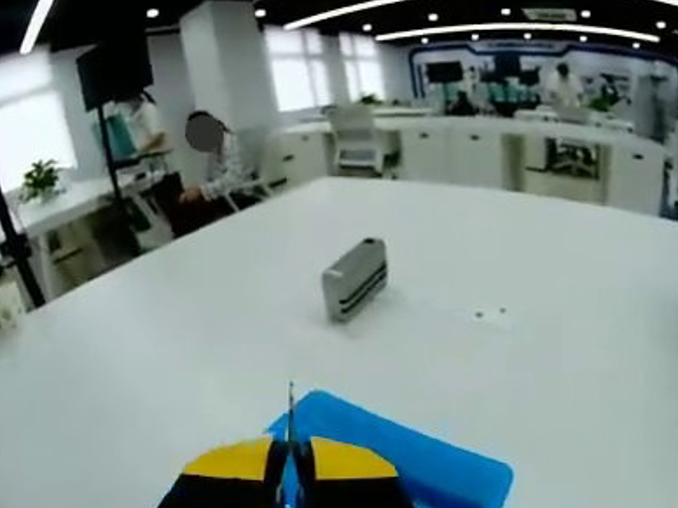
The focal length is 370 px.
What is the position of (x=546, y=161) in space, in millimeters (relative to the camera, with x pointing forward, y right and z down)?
(4113, 2691, -1171)

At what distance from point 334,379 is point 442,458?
0.162 metres

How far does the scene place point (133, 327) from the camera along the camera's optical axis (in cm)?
47.3

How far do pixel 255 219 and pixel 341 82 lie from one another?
219.91 inches

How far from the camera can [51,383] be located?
35.2 centimetres

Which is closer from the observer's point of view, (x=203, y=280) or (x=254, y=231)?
(x=203, y=280)

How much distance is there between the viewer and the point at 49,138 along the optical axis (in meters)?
3.123

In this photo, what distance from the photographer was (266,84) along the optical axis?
4.129 meters

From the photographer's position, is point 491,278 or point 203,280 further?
point 203,280

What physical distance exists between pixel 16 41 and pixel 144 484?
15.401 ft

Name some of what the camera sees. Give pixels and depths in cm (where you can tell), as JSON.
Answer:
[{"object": "container", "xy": [432, 473], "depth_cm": 22.5}, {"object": "tweezers", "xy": [290, 412]}]

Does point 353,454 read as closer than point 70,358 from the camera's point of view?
Yes

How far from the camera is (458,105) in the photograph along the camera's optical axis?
4.977 metres

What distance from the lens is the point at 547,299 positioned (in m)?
0.441

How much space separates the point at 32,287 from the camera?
0.674 metres

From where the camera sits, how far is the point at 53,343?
0.437m

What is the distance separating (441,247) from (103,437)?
56.7cm

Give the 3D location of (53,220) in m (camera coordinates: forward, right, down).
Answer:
(1.600, -1.572, -0.196)
